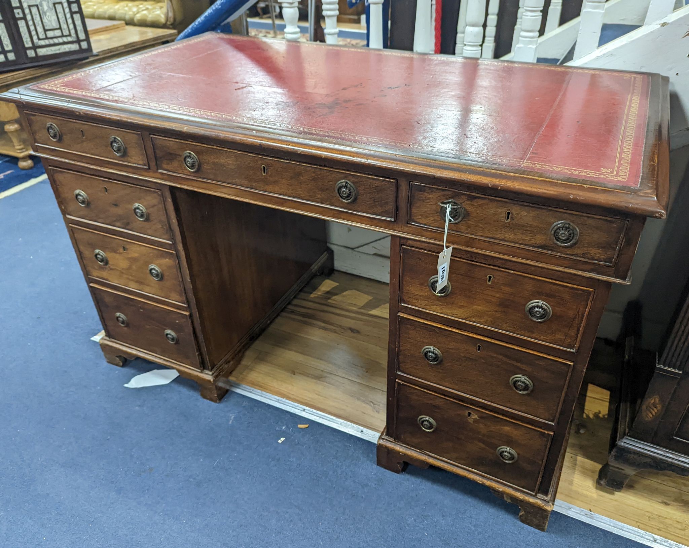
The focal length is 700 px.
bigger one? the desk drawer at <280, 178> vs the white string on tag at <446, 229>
The desk drawer.

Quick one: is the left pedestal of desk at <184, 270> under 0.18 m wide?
No.

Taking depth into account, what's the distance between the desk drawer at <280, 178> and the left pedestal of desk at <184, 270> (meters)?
Around 0.40 m.

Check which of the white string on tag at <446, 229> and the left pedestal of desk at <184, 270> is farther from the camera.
The left pedestal of desk.

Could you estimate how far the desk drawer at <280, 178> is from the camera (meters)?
Around 1.27 m.

